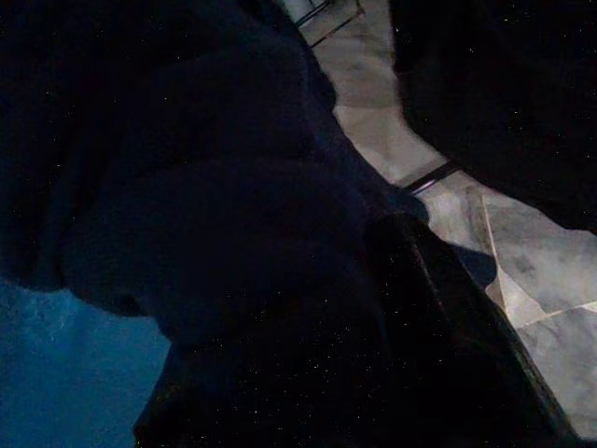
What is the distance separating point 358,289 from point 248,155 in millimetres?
32

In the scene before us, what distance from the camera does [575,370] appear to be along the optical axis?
61.4 centimetres

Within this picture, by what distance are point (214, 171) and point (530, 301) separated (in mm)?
761

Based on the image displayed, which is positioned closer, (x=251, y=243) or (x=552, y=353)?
(x=251, y=243)

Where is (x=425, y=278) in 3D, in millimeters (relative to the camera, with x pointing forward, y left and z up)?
(64, -21, -10)

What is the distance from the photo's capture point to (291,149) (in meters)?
0.078

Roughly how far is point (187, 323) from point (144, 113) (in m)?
0.039

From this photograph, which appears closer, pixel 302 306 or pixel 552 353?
pixel 302 306

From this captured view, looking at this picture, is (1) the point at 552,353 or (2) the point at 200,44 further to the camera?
(1) the point at 552,353

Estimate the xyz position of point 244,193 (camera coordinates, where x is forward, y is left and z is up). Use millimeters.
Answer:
(63, 9, 4)

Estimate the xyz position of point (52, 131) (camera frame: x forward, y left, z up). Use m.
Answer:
(0.068, 0.044, 0.016)

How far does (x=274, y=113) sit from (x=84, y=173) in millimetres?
38

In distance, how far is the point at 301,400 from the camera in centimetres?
5.4

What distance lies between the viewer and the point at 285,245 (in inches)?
2.47

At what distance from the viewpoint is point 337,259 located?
2.61 inches

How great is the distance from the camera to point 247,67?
75 millimetres

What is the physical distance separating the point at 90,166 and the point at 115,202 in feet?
0.039

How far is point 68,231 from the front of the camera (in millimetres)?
69

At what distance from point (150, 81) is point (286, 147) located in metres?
0.029

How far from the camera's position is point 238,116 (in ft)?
0.243

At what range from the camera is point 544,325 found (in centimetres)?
65.2
